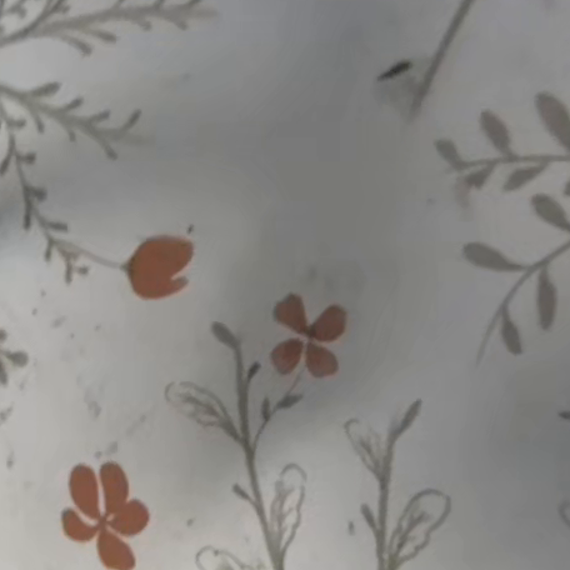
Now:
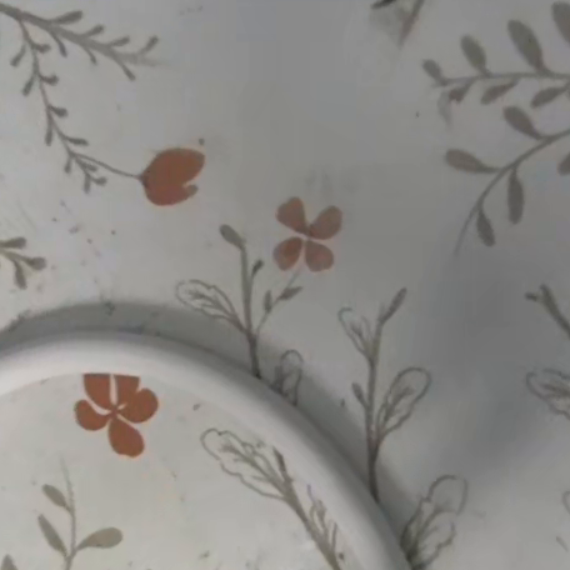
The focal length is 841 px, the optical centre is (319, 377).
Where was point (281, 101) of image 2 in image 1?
[277, 185]
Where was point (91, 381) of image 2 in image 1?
[78, 488]
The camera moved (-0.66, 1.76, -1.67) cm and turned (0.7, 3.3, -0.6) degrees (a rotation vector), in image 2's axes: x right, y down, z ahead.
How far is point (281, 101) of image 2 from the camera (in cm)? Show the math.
In image 1: (277, 185)
Lens distortion: small, but non-square pixels can throw off triangulation
Depth ≈ 13.7 cm
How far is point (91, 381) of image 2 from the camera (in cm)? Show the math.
In image 1: (78, 488)
Lens distortion: small, but non-square pixels can throw off triangulation
Depth ≈ 15.3 cm
